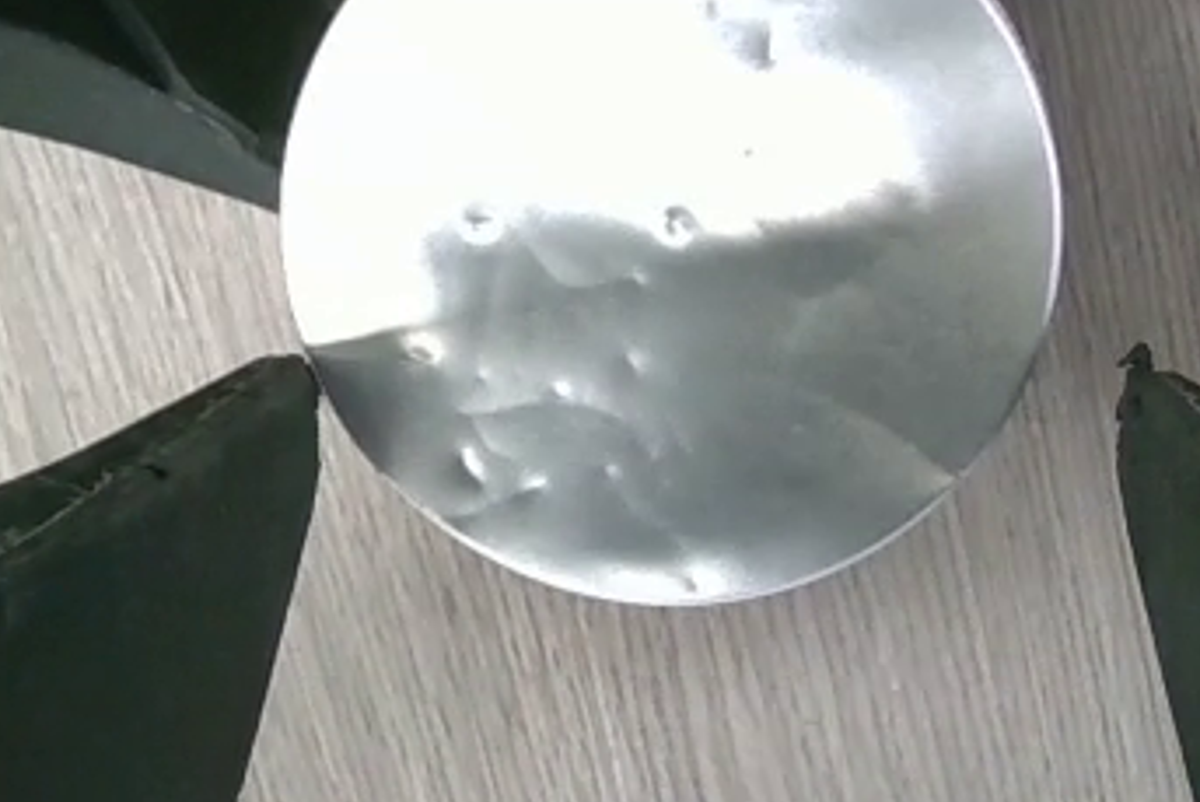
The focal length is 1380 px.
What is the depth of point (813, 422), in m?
0.145
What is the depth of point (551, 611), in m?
0.224
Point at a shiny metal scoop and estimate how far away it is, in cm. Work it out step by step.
Pixel: (676, 190)
Edge pixels: (285, 220), (1058, 220)
Size in the image = 1058 - 285 = 773 px
True size ≈ 8.1 cm
Distance from the camera = focal length × true size / size in the image = 1380 × 8.1 / 773 = 14.5 cm
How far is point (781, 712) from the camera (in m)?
0.224
